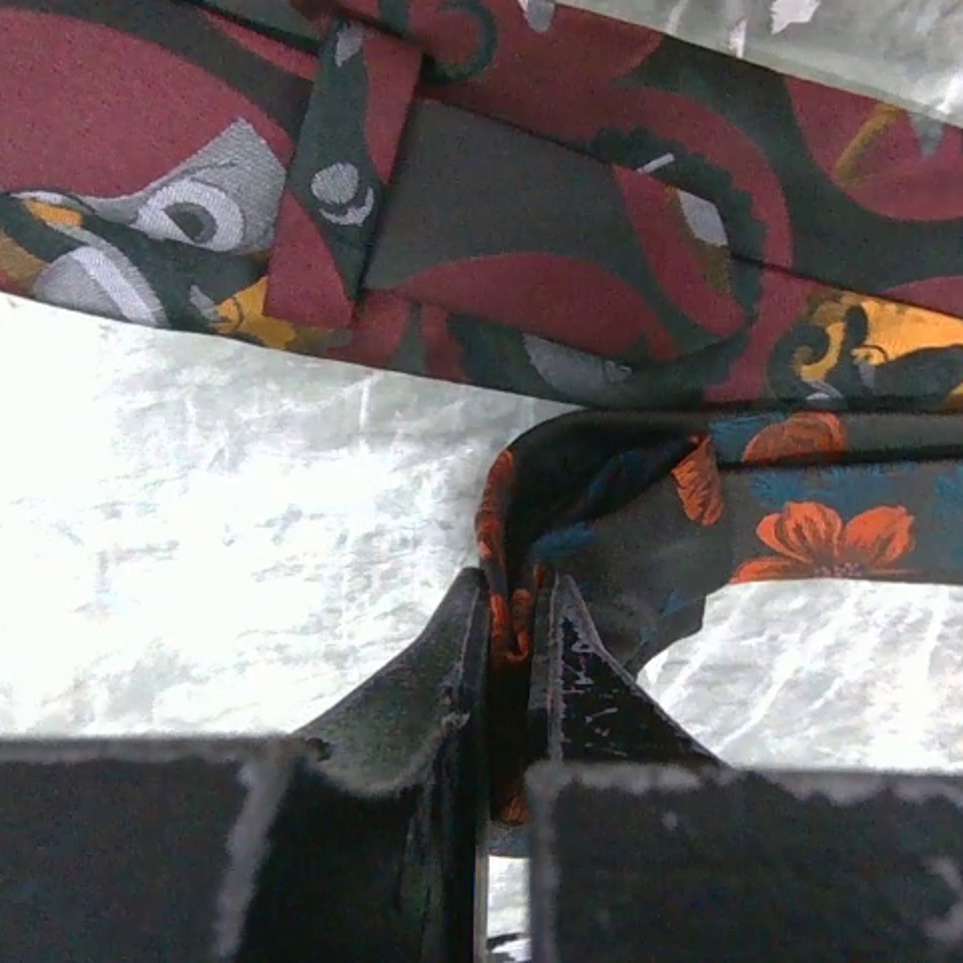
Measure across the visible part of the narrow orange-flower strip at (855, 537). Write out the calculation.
Real span ≈ 3.5 cm
Edge pixels: (765, 542), (911, 535)
Span in the image = √((911 − 765)² + (542 − 535)²) = 146 px
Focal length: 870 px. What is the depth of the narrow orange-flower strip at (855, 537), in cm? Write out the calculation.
Depth = focal length × real span ÷ span in the image = 870 × 3.5 ÷ 146 = 20.9 cm
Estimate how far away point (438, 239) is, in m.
0.138
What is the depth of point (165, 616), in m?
0.183
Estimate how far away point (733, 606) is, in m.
0.215
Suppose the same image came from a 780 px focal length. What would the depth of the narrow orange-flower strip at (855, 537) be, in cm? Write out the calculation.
Depth = focal length × real span ÷ span in the image = 780 × 3.5 ÷ 146 = 18.7 cm
